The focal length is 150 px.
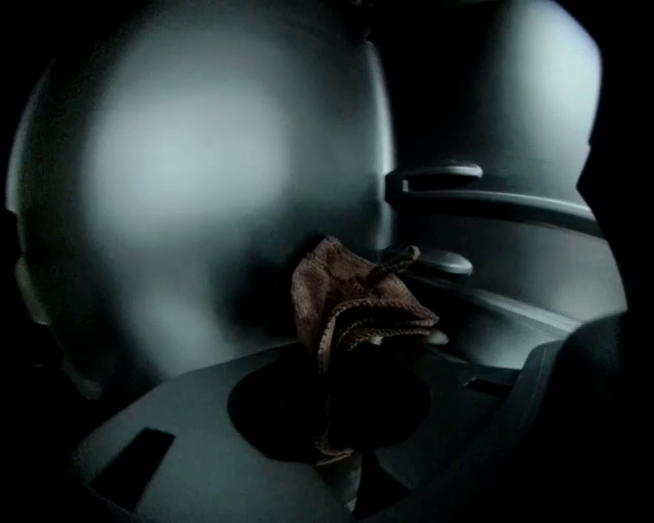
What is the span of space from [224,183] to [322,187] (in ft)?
0.20

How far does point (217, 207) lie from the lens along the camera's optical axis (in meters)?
0.07

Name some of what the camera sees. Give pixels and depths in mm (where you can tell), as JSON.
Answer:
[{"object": "cloth", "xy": [346, 302]}, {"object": "fridge wall", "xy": [204, 184], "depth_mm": 65}]

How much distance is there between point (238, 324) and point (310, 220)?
0.09 meters

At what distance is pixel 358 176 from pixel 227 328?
5.86 inches

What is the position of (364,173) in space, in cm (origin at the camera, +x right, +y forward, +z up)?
(3.1, 11.8, 7.3)

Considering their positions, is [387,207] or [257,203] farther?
[387,207]

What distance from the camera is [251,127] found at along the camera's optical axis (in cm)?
6.8

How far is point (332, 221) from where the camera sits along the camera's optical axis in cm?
11.3

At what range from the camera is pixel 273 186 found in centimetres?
8.5

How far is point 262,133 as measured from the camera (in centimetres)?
7.2

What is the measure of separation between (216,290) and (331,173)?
0.11 metres

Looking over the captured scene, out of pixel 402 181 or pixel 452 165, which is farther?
pixel 402 181

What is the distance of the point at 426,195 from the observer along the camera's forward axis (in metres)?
0.11

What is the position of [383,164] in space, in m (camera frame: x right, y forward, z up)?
(0.053, 0.126, 0.088)

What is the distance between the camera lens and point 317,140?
0.300 ft

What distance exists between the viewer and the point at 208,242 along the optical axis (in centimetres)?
7.3
